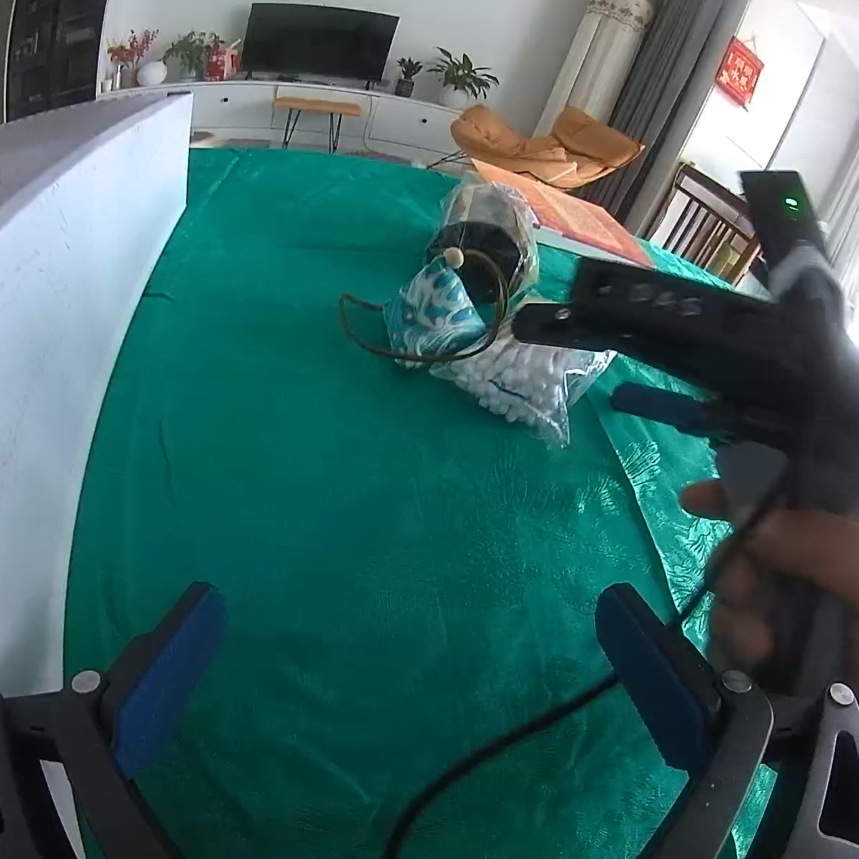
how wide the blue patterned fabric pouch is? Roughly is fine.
4 centimetres.
